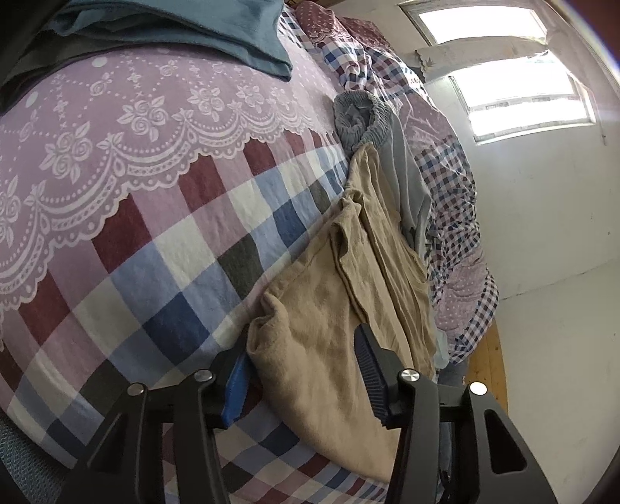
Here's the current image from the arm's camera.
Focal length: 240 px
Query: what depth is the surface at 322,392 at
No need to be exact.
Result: 14cm
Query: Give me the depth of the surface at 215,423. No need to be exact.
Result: 6cm
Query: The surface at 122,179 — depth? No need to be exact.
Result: 7cm
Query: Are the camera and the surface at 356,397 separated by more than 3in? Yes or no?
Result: yes
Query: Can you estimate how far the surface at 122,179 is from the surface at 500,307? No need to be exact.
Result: 200cm
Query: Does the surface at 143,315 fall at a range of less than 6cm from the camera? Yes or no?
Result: no
